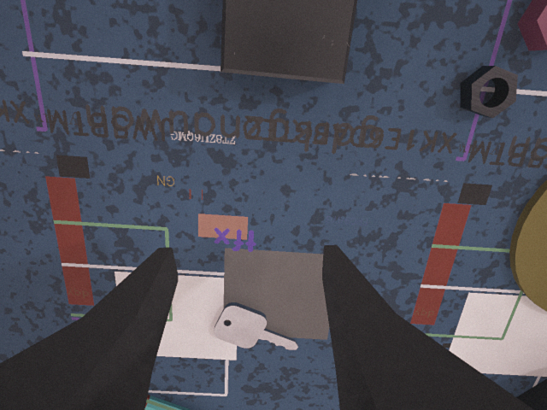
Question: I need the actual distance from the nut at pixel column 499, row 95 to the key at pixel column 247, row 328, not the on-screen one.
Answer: 149 millimeters.

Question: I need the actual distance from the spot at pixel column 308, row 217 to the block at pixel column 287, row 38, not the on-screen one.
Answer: 74 millimeters.

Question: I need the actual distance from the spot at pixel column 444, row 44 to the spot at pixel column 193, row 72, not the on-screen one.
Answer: 94 millimeters.

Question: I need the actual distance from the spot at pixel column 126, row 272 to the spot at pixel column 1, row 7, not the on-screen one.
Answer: 113 millimeters.

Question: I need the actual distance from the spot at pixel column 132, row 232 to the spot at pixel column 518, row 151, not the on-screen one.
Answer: 169 millimeters.

